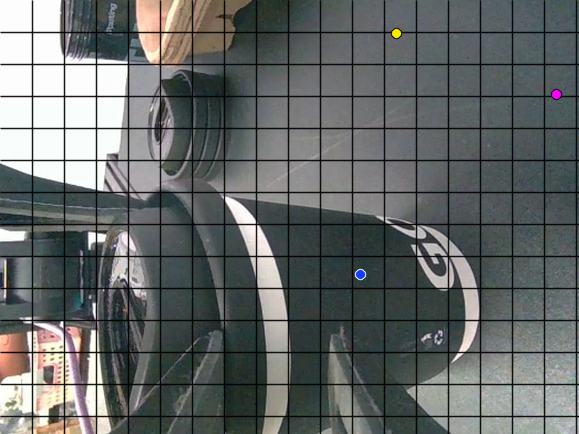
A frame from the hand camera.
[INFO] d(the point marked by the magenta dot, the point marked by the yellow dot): 3.1 inches
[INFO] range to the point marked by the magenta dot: 5.6 inches
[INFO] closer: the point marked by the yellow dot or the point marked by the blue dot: the point marked by the blue dot
